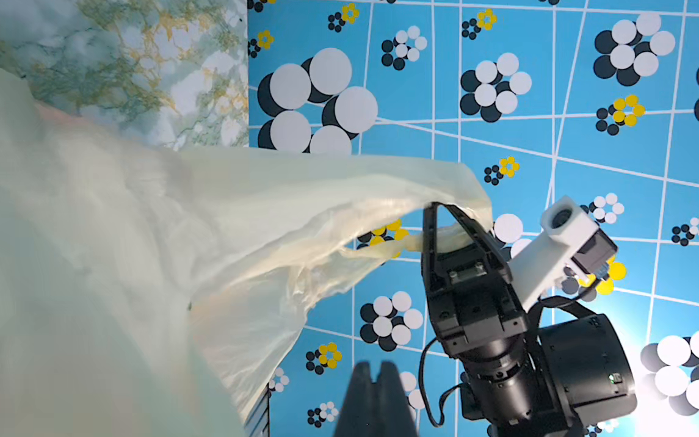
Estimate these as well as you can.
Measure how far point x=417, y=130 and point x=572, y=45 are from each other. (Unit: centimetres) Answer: 27 cm
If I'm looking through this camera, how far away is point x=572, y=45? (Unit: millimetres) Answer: 599 mm
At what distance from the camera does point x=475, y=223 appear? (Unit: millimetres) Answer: 317 mm
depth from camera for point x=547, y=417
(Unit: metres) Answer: 0.36 m
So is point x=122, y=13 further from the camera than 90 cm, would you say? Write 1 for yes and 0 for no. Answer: 0
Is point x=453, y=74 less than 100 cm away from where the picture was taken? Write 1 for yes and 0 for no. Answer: 1
